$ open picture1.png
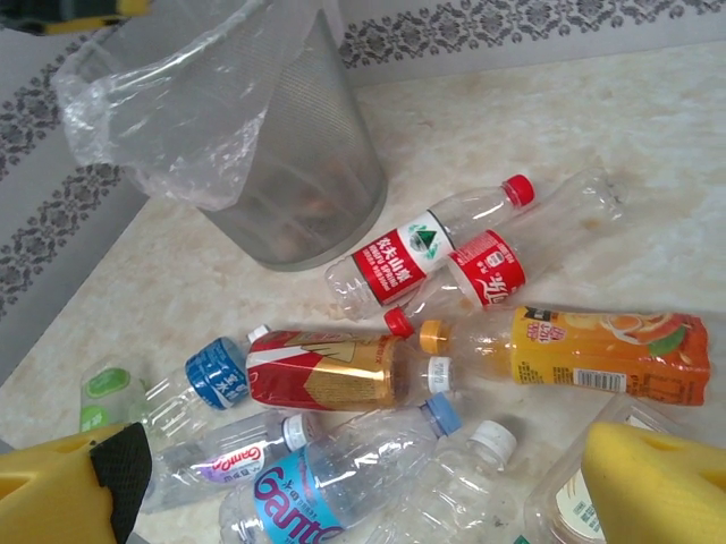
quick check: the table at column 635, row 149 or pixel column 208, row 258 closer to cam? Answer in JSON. {"value": "table at column 635, row 149"}
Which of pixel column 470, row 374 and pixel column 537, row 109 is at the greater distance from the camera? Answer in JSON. {"value": "pixel column 537, row 109"}
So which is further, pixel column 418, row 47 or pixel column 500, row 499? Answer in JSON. {"value": "pixel column 418, row 47"}
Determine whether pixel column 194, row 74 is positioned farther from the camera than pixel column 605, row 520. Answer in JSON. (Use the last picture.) {"value": true}
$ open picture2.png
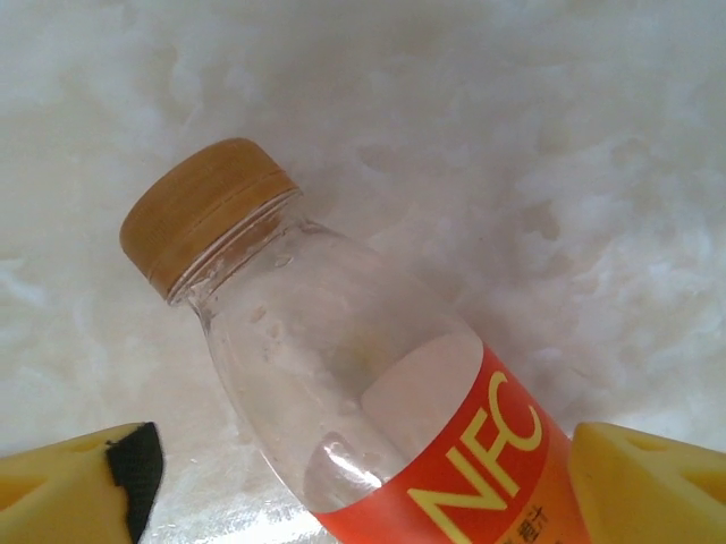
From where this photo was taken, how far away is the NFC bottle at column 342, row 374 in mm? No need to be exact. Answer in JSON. {"value_mm": 88}
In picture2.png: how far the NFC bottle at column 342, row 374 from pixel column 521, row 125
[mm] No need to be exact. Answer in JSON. {"value_mm": 95}
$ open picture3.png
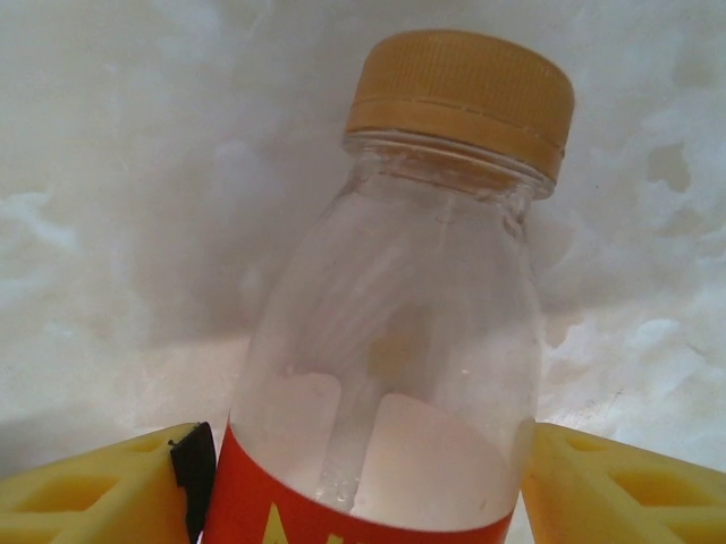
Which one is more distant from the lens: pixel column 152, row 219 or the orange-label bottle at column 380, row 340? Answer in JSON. {"value": "pixel column 152, row 219"}
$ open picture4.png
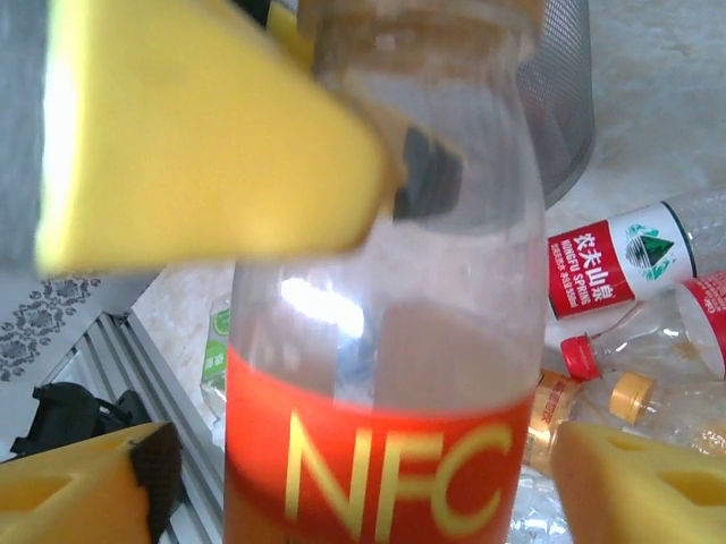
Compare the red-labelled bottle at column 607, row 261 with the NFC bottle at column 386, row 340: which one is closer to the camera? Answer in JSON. {"value": "NFC bottle"}
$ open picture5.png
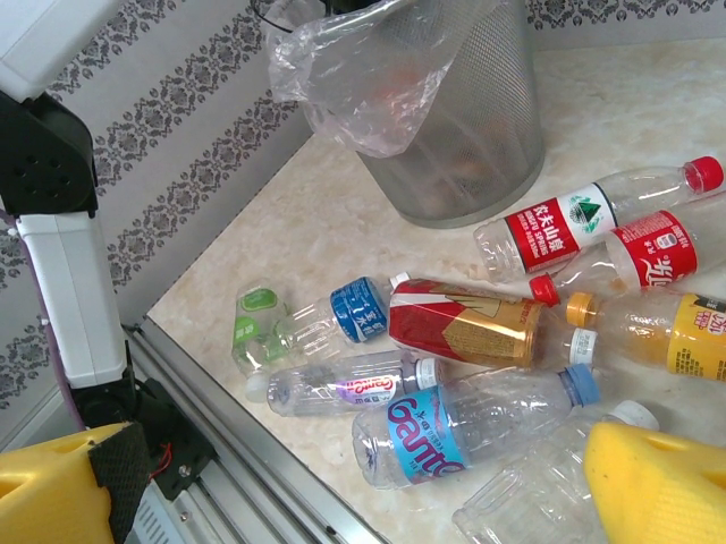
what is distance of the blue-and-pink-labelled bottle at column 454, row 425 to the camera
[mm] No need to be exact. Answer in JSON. {"value_mm": 341}
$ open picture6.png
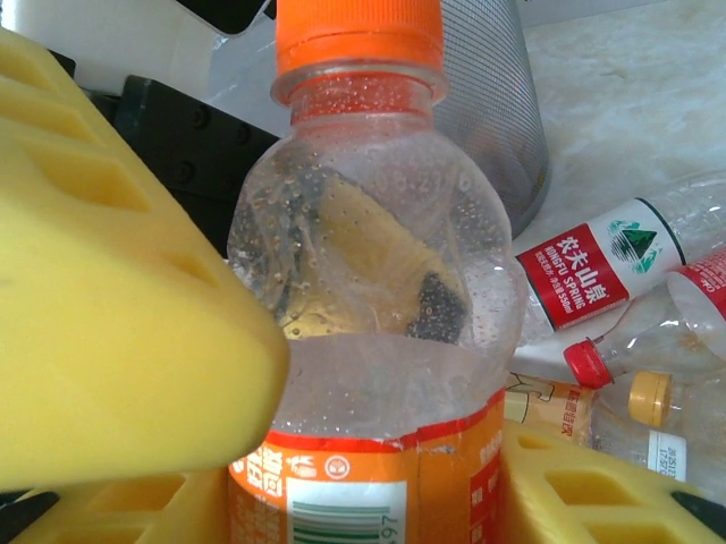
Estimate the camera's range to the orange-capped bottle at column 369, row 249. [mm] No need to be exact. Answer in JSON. {"value_mm": 63}
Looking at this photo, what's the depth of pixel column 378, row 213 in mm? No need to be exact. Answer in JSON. {"value_mm": 64}
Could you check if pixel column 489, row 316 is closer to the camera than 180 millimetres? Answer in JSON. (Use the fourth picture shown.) {"value": true}
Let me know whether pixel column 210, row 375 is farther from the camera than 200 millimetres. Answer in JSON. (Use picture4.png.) {"value": true}
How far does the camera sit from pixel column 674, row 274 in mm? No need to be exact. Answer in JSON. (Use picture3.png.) {"value_mm": 120}
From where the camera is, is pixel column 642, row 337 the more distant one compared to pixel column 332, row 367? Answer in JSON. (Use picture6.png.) {"value": true}
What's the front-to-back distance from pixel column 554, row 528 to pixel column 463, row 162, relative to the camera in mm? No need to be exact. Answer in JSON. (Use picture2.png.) {"value_mm": 50}
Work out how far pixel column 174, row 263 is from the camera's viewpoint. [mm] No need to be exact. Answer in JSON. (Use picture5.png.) {"value_mm": 846}
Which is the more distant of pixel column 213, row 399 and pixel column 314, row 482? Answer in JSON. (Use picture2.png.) {"value": "pixel column 213, row 399"}
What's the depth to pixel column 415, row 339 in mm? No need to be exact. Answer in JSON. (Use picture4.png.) {"value_mm": 68}
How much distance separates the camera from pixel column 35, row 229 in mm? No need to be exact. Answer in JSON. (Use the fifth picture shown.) {"value_mm": 357}
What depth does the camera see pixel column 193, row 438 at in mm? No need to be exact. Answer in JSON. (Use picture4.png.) {"value_mm": 497}
